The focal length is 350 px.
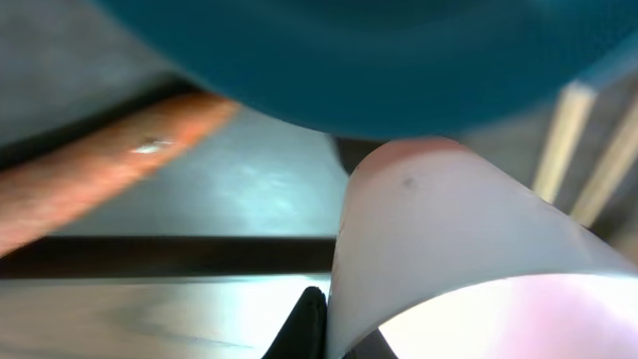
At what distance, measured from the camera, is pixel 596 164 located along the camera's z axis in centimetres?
18.1

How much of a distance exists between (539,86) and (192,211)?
0.459 feet

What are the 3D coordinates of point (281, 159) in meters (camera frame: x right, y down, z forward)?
(-0.016, -0.008, 0.149)

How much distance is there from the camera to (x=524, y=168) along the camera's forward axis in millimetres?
175

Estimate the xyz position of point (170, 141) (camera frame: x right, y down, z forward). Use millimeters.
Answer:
(-52, -13, 120)

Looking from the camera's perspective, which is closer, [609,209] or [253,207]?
[253,207]

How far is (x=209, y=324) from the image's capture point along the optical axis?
7.75 inches

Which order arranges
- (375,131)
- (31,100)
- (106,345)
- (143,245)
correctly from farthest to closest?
(106,345) → (143,245) → (31,100) → (375,131)

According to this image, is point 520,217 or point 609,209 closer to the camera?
point 520,217

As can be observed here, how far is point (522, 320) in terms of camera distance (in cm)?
10.3

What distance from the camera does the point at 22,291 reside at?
0.165m

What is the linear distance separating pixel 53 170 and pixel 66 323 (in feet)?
0.358

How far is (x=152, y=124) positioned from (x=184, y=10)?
1.64 inches

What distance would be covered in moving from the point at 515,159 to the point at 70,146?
0.191 metres

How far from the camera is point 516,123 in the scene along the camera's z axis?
0.527 ft

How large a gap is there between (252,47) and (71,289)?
0.500 feet

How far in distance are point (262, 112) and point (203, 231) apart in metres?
0.089

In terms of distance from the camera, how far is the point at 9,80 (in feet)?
0.387

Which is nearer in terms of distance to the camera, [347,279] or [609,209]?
[347,279]

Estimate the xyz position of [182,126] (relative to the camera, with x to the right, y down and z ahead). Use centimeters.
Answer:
(-4.7, -1.8, 12.0)

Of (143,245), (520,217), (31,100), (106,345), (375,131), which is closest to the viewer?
(520,217)

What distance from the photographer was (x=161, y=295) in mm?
180

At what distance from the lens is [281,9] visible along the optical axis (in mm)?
116
